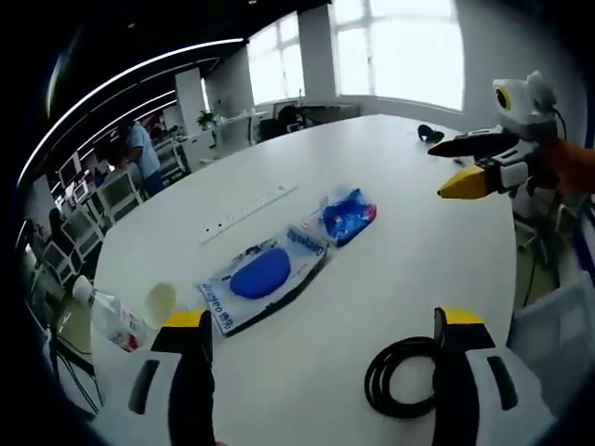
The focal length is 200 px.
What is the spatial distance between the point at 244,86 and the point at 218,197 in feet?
14.764

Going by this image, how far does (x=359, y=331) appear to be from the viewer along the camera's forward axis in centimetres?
22.4

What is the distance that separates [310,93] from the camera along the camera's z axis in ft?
8.246

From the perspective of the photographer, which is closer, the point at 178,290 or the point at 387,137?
the point at 178,290

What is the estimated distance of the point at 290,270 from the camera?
30.3cm

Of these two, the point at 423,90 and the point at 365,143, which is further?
the point at 423,90

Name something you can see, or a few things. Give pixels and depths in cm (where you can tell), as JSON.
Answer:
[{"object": "blue disc", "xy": [261, 275], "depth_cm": 29.4}, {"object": "plastic bottle", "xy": [104, 316]}, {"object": "smaller blue packet", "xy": [347, 215], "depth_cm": 38.9}, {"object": "paper cup", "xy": [160, 302], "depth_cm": 19.3}, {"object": "standing person", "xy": [136, 155]}, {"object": "coiled black cable", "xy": [402, 375]}]

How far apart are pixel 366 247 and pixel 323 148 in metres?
0.588

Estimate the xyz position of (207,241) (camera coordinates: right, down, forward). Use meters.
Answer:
(-0.241, 0.027, 0.390)

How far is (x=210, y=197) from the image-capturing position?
554 millimetres

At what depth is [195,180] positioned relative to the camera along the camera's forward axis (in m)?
0.703

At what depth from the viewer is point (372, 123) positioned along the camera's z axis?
1209 mm

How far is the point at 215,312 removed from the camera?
0.240m

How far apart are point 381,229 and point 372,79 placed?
242.6cm

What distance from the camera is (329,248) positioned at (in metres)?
0.343

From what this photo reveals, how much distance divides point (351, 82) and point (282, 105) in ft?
3.469

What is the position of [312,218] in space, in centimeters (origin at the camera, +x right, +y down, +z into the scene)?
(-0.7, -2.0, 39.2)

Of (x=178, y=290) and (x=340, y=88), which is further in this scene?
(x=340, y=88)
